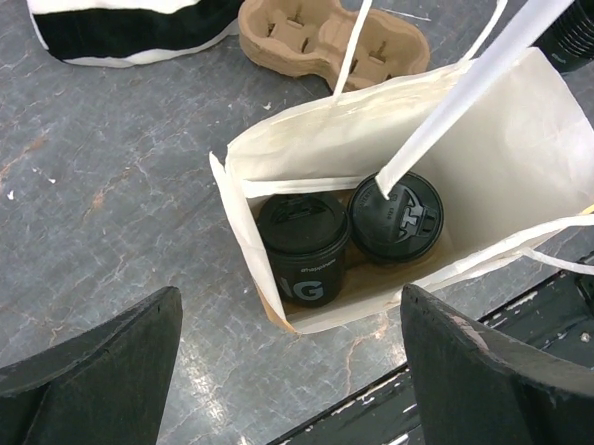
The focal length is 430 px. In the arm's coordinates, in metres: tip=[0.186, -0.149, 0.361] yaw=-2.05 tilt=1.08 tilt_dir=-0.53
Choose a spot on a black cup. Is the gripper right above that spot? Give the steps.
Black cup: at (398, 224)
Where the gripper would land: (276, 306)
Error right in the image ≈ 0.120 m
Error up in the image ≈ 0.080 m
Image right, in the arm's axes = (cos(yaw), sin(yaw)) = (cos(-2.05), sin(-2.05)) = (-0.461, -0.887)
Image up, in the arm's axes = (-sin(yaw), cos(yaw)) = (0.887, -0.461)
Move = error right · image right + error up · image up = 0.120 · (-0.461, -0.887) + 0.080 · (0.887, -0.461) = (0.016, -0.143) m
Goal = tip + move = (0.186, -0.149) + (0.016, -0.143) = (0.202, -0.292) m
Length of the move = √(0.016² + (-0.143)²) = 0.144 m
Lined up (within 0.02 m)? 0.144 ≥ 0.02, so no
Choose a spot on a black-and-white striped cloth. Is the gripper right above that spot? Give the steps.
Black-and-white striped cloth: at (118, 34)
Where the gripper would land: (276, 306)
Error right in the image ≈ -0.165 m
Error up in the image ≈ 0.304 m
Image right, in the arm's axes = (cos(yaw), sin(yaw)) = (cos(-2.05), sin(-2.05)) = (-0.461, -0.887)
Image up, in the arm's axes = (-sin(yaw), cos(yaw)) = (0.887, -0.461)
Move = error right · image right + error up · image up = -0.165 · (-0.461, -0.887) + 0.304 · (0.887, -0.461) = (0.346, 0.006) m
Goal = tip + move = (0.186, -0.149) + (0.346, 0.006) = (0.532, -0.143) m
Length of the move = √(0.346² + 0.006²) = 0.346 m
Lined up (within 0.02 m)? 0.346 ≥ 0.02, so no
